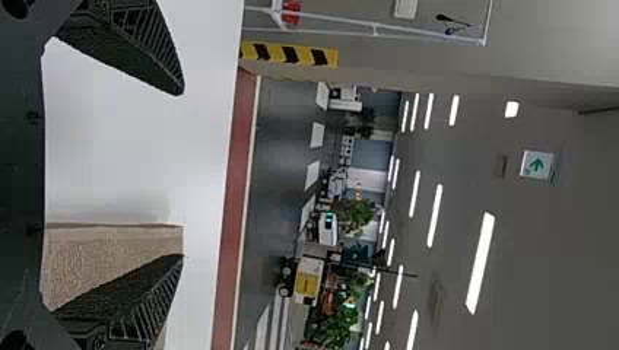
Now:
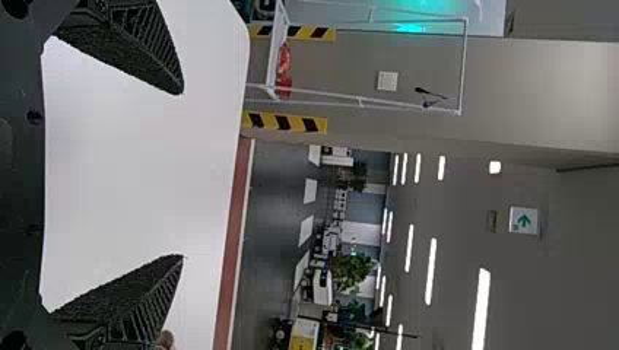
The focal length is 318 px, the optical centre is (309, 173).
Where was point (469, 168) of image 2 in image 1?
[483, 111]
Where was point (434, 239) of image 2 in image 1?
[440, 186]
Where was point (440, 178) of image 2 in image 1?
[451, 123]
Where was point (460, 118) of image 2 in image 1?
[484, 50]
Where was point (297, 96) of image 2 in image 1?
[305, 24]
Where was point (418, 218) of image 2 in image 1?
[425, 164]
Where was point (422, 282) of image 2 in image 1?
[425, 226]
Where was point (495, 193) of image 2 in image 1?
[508, 137]
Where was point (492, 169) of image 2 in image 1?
[508, 113]
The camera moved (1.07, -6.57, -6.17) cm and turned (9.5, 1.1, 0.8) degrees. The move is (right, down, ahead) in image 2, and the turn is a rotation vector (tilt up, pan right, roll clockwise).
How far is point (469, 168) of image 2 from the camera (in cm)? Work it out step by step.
In image 1: (483, 111)
Lens distortion: small
With the camera's turn undone = (483, 111) rotated by (-9.5, -1.1, -0.8) degrees = (472, 163)
Parallax in y = 163 - 168 = -5 px, too small to triangulate
Depth by eye ≈ 468.9 cm
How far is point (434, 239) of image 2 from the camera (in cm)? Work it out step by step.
In image 1: (440, 186)
Lens distortion: small
With the camera's turn undone = (440, 186) rotated by (-9.5, -1.1, -0.8) degrees = (436, 238)
Parallax in x = 436 - 434 = 2 px, too small to triangulate
Depth by eye ≈ 612.1 cm
